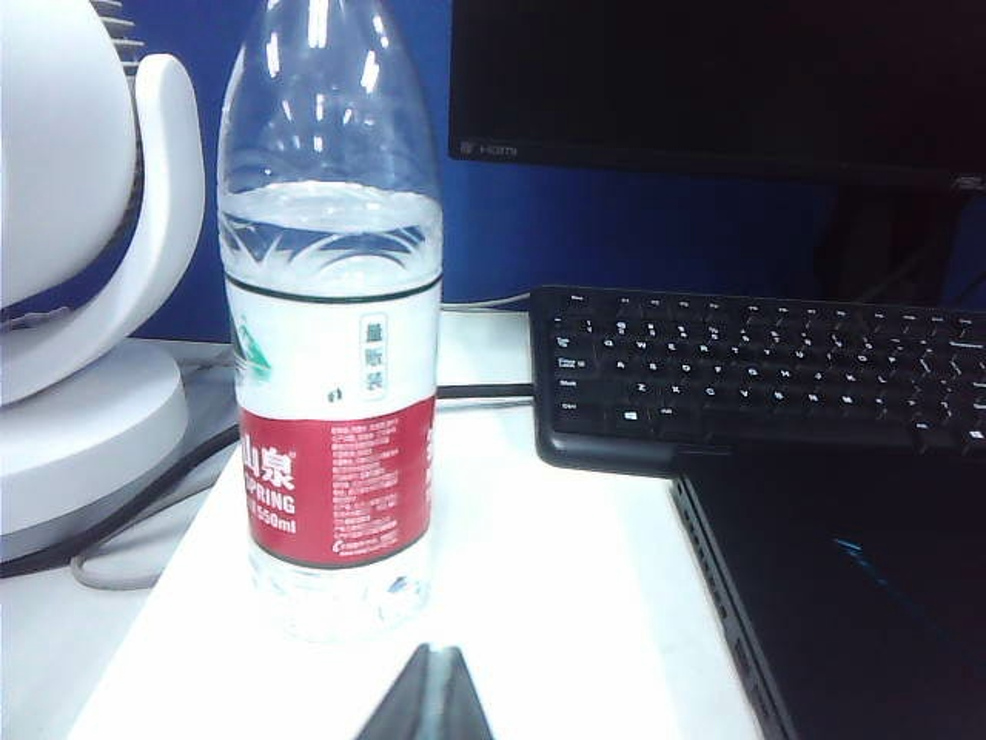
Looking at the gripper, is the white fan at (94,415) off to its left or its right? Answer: left
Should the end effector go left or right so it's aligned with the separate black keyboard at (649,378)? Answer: right
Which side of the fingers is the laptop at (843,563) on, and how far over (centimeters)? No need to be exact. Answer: right by 14 cm
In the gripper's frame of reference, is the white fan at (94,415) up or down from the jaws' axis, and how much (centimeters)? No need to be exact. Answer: down by 12 cm
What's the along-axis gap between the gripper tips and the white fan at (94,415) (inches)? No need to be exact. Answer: 10 in
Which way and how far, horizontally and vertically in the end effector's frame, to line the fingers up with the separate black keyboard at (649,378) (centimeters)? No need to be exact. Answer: right by 9 cm, then down by 11 cm
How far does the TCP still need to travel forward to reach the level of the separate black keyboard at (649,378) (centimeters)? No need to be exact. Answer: 27 cm
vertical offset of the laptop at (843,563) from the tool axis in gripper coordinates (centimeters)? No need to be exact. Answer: down by 12 cm
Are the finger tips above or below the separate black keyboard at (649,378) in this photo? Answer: below
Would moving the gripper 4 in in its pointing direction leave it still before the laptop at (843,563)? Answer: yes
